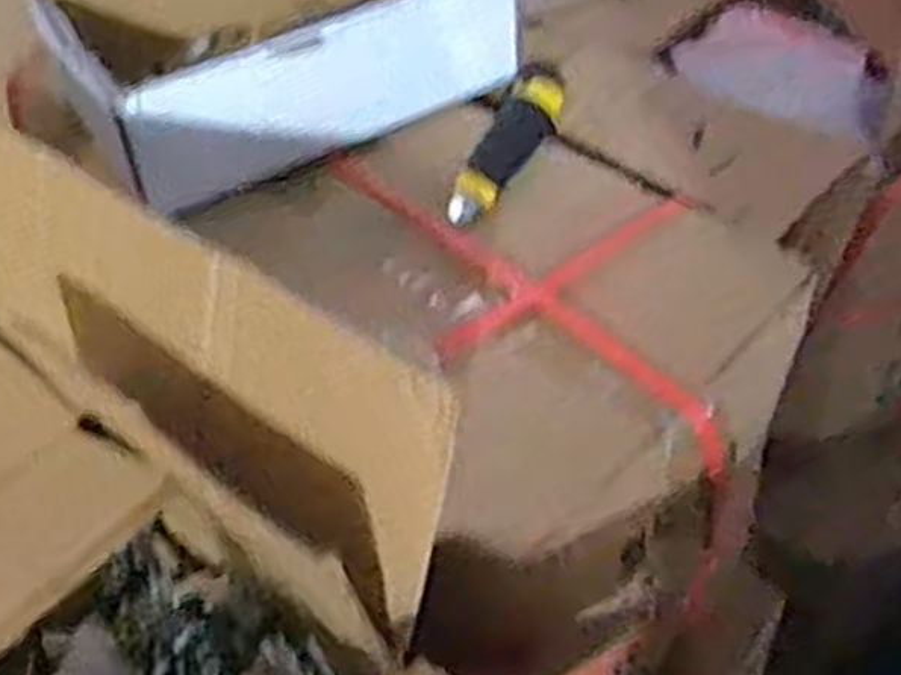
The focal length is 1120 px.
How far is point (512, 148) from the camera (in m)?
0.772
